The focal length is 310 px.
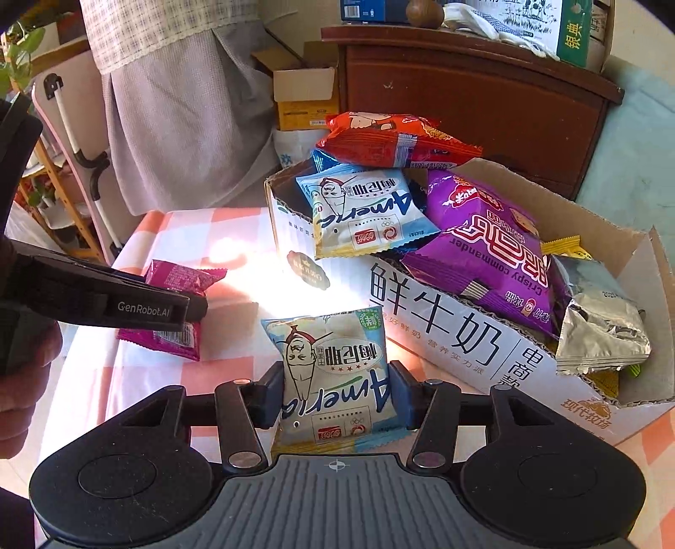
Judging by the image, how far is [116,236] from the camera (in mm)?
671

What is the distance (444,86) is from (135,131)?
55.1cm

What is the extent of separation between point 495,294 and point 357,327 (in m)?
0.067

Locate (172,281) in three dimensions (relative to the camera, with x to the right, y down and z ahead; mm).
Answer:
(-115, -7, 197)

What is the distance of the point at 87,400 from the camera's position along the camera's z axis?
18.3 cm

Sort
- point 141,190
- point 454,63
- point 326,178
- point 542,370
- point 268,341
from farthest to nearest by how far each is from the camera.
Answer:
point 141,190 > point 454,63 > point 268,341 > point 326,178 > point 542,370

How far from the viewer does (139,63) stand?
1.201 ft

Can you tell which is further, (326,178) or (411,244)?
(326,178)

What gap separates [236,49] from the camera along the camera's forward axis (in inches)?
17.12

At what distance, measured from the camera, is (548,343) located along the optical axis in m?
0.131

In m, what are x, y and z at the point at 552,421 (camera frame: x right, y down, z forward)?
(0.055, 0.033, 0.062)

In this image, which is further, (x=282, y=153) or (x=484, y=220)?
(x=282, y=153)

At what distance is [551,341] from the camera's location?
0.131m

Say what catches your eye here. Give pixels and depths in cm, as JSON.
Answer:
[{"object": "white cardboard box", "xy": [443, 334], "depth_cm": 17.0}, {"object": "crumpled silver bag", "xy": [599, 325], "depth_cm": 12.2}, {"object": "pale blue bag", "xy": [359, 211], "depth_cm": 16.9}, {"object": "purple bag", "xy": [485, 249], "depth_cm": 13.7}, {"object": "orange-red bag", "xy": [397, 139], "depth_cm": 16.2}]

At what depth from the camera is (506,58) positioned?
0.981 ft

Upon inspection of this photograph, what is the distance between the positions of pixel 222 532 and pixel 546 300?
161mm

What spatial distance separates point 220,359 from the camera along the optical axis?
0.681ft

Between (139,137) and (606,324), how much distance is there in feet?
2.305
